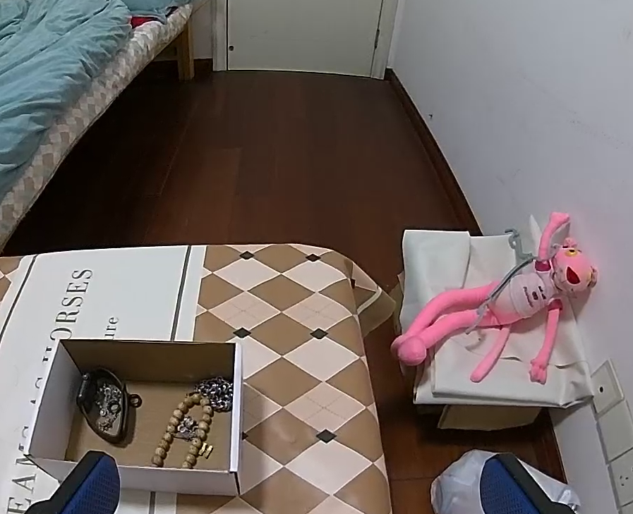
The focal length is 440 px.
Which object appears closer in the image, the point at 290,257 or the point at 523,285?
the point at 290,257

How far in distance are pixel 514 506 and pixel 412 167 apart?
1611 mm

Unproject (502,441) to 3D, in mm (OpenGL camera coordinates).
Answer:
(412, -386, -825)

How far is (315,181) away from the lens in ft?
4.79

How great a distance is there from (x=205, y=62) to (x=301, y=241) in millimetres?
1485

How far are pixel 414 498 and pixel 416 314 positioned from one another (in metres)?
0.36

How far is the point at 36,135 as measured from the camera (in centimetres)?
68.4

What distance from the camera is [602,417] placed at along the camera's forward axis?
62.9 centimetres

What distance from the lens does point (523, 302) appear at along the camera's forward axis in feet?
2.53

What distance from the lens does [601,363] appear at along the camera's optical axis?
661mm

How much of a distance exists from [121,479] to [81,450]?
0.239ft

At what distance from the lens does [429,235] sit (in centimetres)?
96.9

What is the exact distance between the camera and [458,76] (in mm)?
1364

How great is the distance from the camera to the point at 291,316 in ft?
1.57

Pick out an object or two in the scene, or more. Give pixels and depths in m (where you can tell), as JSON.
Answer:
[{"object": "wooden bead string", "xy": [176, 421]}, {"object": "pink plush toy", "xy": [507, 304], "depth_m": 0.792}, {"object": "white plastic bag", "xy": [460, 497], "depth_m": 0.653}, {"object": "silver chain", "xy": [216, 392]}]

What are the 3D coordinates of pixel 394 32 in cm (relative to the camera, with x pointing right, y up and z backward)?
(41.4, 121.3, -208.5)

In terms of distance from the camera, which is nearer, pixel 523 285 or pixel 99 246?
pixel 523 285

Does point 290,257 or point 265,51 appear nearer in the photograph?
point 290,257
